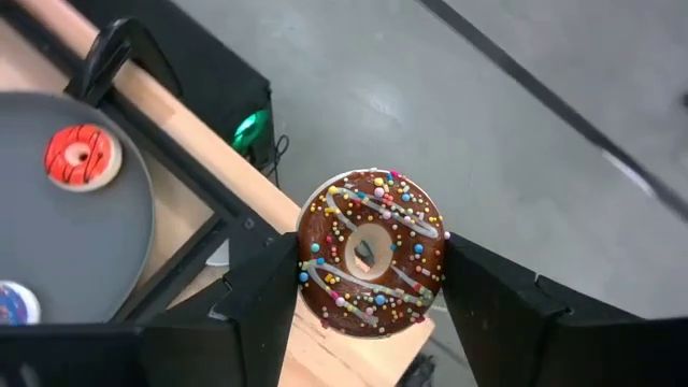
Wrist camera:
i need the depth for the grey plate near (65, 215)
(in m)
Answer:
0.254 m
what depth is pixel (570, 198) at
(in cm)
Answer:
129.6 cm
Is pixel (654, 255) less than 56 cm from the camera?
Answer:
No
